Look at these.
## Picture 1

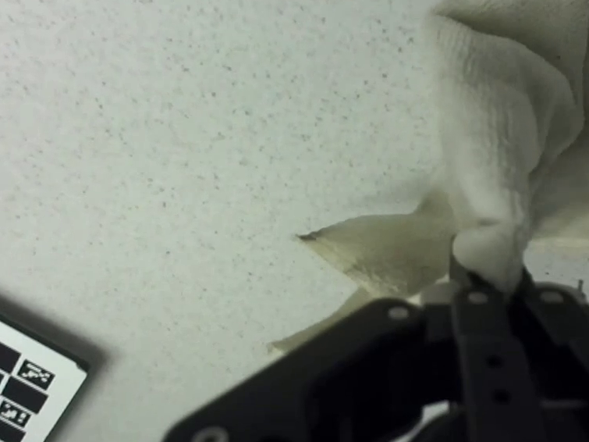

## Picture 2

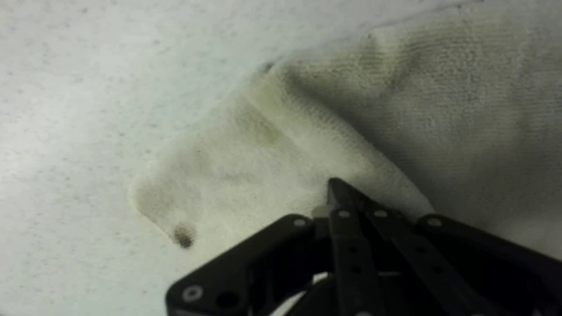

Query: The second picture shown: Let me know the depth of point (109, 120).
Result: Around 0.180 meters
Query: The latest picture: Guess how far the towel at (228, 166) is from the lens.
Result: Around 0.177 meters
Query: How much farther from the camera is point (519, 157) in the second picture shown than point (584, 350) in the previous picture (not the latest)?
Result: 0.055 meters
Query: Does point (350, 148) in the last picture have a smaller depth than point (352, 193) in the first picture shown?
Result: Yep
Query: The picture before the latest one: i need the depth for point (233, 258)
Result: Around 0.363 meters
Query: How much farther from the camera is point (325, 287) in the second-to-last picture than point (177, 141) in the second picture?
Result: 0.184 meters
